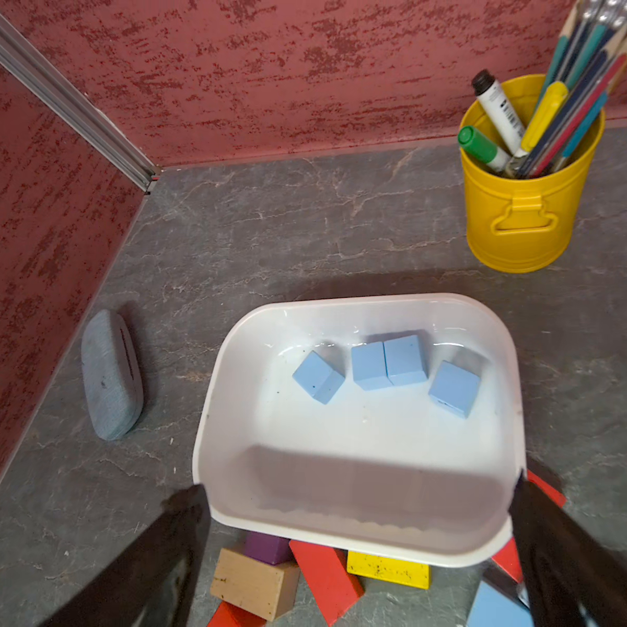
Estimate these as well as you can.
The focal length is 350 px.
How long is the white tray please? 0.245 metres
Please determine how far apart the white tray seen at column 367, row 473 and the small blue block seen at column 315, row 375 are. 0.088 metres
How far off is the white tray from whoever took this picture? 0.292 metres
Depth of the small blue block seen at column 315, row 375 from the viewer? 0.312 metres
